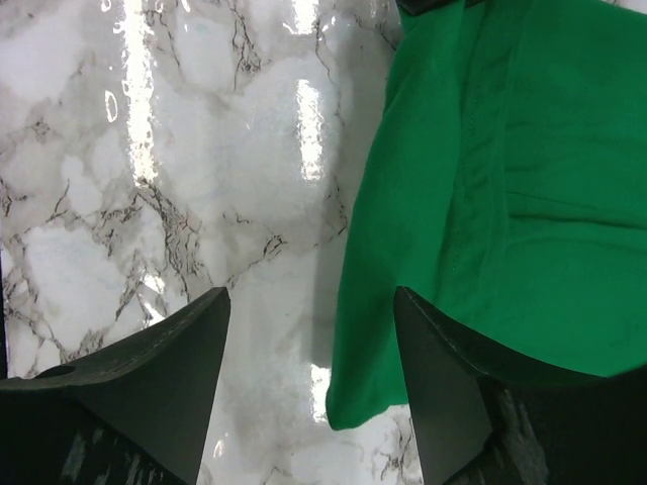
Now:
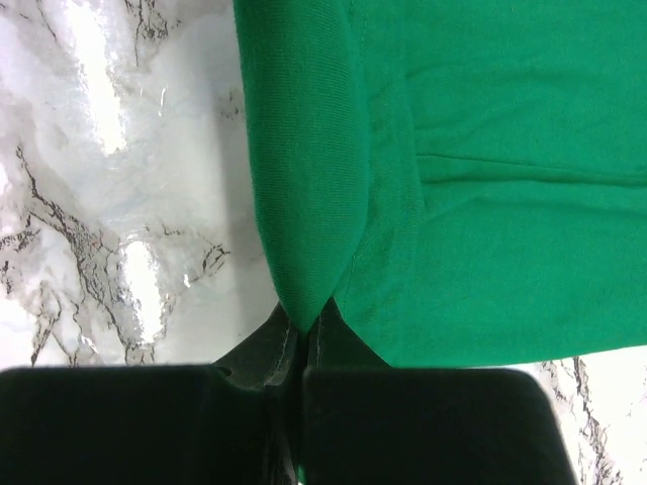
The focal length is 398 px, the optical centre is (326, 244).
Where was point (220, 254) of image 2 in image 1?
[279, 243]
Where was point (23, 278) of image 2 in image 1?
[122, 244]
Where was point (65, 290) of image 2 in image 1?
[152, 258]
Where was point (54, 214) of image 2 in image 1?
[154, 196]
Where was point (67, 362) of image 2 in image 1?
[143, 318]
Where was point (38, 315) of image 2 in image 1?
[128, 277]
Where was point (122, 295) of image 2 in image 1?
[196, 268]
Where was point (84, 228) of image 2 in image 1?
[175, 210]
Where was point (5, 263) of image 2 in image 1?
[111, 231]
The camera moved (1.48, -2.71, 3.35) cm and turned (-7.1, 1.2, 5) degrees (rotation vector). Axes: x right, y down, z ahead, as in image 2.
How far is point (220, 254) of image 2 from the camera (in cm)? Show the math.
Match in image 1: (279, 243)
Lens distortion: small
With the camera's turn undone = (279, 243) rotated by (7.1, -1.2, -5) degrees = (268, 198)
Disparity in y = 198 - 254 = -56 px
Pixels from centre = 198 - 244 = -46 px
Depth = (focal length · move down - pixels from centre · move ahead) / disparity = (398 · (-2.71) - (-46) · 3.35) / (-56) = (-1078.58 - (-154.1)) / (-56) = -924.48 / (-56) = 16.5 cm
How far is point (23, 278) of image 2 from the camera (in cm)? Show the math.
Match in image 1: (122, 244)
Lens distortion: small
With the camera's turn undone = (122, 244) rotated by (7.1, -1.2, -5) degrees = (109, 213)
Disparity in x = 109 - 23 = 86 px
Pixels from centre = 109 - 326 = -217 px
Depth = (focal length · move right - pixels from centre · move ahead) / disparity = (398 · 1.48 - (-217) · 3.35) / 86 = (589.04 - (-726.95)) / 86 = 1315.99 / 86 = 15.3 cm
